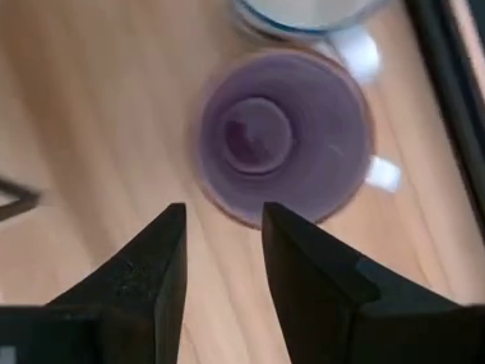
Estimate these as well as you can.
[request] If a tag for the gripper must sit beside it facing away from the handle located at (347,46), should it go on the gripper's right or left side?
[reply] Left
[request] Would telling the robot to swing its gripper rightward in the camera frame send it toward it or away from it, with respect to the handle?
[reply] Toward it
